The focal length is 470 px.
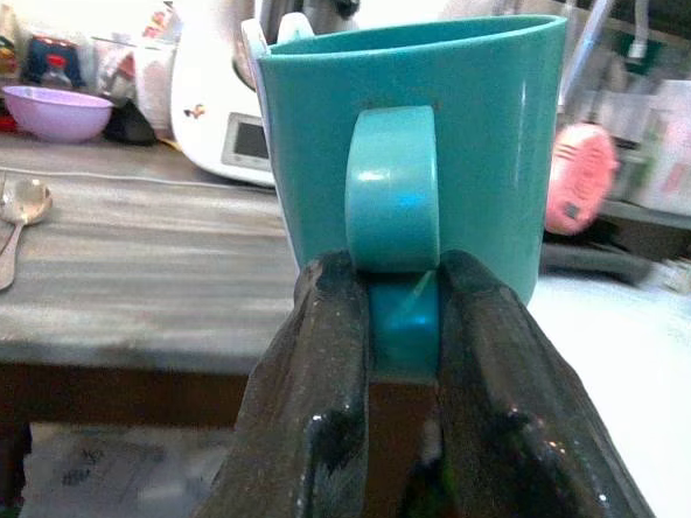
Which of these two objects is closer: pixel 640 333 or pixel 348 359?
pixel 348 359

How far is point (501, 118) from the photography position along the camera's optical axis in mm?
98

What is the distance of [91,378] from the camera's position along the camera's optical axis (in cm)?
28.8

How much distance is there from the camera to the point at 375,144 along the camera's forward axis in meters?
0.087

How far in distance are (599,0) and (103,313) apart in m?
0.675

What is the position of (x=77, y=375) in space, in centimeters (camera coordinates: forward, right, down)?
(28.5, -16.2, 7.0)

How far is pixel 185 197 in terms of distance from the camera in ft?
1.906

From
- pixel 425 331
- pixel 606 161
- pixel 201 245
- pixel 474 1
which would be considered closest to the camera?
pixel 425 331

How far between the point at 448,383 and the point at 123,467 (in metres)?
0.817

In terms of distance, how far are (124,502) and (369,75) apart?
79.2 cm

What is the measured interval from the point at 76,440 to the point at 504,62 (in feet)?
2.912

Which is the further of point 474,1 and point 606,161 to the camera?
point 474,1

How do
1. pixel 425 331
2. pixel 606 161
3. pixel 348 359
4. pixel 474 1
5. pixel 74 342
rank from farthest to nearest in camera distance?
pixel 474 1, pixel 606 161, pixel 74 342, pixel 425 331, pixel 348 359

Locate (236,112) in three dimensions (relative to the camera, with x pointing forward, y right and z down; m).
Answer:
(0.671, -0.157, -0.211)

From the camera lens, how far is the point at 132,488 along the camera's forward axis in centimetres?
71.6

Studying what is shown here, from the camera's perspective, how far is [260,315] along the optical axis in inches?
14.18

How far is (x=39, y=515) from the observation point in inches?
25.88

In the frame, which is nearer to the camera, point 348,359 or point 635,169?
point 348,359

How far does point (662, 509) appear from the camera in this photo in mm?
263

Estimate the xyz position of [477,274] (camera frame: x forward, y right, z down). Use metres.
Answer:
(0.084, 0.024, 0.003)

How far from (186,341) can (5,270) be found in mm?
150

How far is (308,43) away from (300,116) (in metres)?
0.058

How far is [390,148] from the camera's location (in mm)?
85
